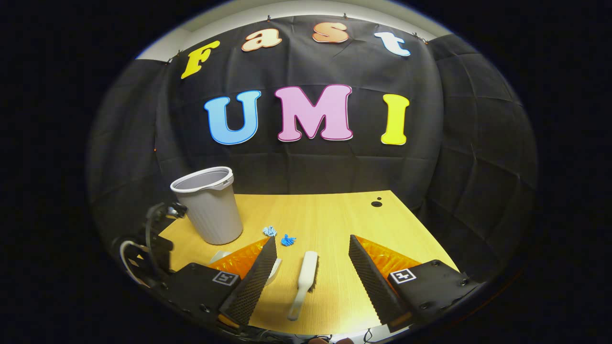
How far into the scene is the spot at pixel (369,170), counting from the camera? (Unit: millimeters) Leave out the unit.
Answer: 704
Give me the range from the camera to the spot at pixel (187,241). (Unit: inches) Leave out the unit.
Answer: 15.5
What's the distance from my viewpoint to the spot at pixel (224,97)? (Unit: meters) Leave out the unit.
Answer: 0.569
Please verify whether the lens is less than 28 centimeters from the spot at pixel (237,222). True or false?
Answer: false
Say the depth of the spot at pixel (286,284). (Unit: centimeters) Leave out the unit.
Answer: 28.7
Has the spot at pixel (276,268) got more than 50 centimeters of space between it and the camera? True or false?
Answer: false
